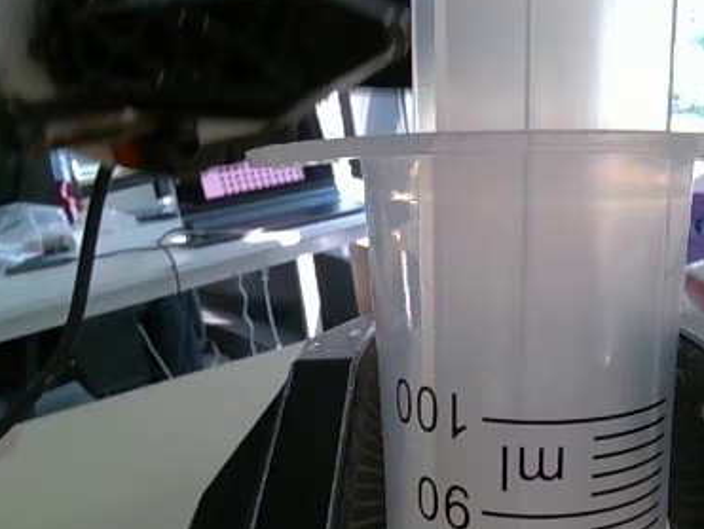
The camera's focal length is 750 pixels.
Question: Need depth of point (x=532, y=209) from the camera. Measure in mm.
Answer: 72 millimeters.

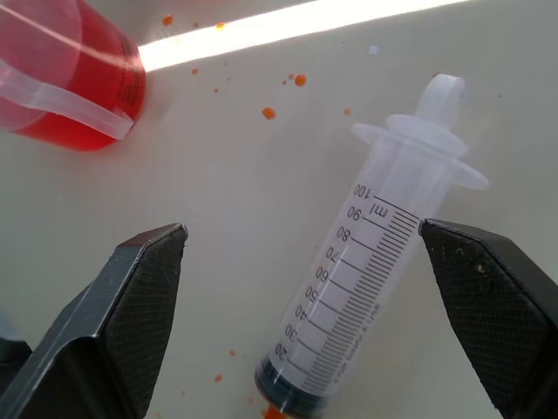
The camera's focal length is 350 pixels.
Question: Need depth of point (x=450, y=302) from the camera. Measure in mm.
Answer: 86 millimeters.

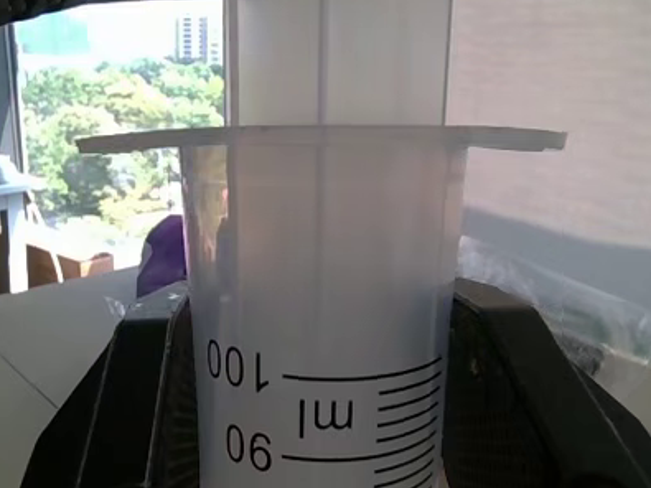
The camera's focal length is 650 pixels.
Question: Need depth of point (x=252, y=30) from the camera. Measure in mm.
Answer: 77 millimeters.

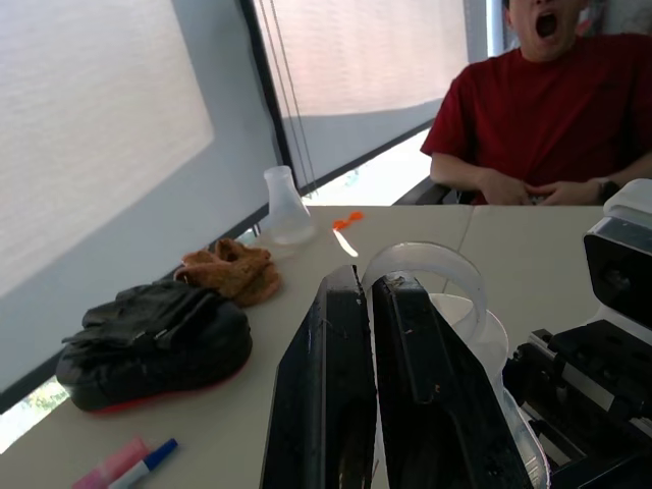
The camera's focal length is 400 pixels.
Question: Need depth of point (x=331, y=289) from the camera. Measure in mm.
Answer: 81 millimeters.

